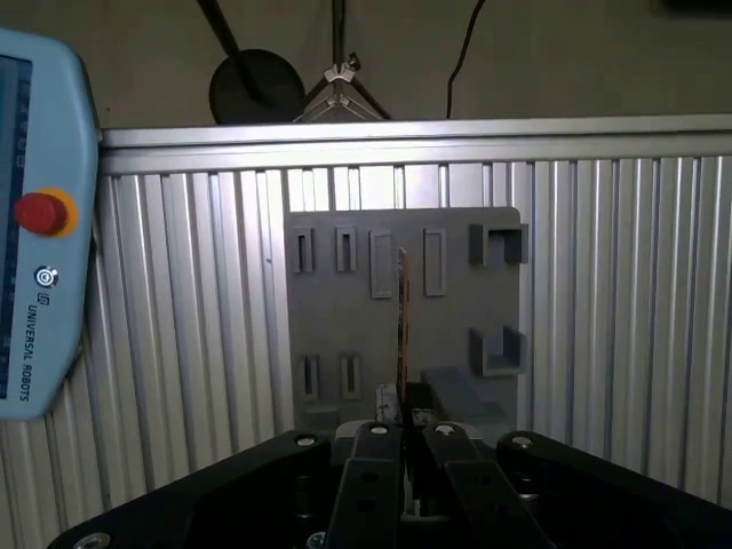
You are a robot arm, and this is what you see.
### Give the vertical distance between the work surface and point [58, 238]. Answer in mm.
It's 41 mm up.

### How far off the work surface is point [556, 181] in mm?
It's 0 mm up.

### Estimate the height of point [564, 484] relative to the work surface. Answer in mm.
It's 304 mm up.

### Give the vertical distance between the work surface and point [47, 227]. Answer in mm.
Its height is 58 mm.

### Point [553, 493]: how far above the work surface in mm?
Its height is 301 mm.

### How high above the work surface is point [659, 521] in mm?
It's 325 mm up.

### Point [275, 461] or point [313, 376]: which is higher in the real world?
It's point [275, 461].

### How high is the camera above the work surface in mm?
It's 396 mm up.

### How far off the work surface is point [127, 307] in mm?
Its height is 0 mm.

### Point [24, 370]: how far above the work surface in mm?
It's 37 mm up.

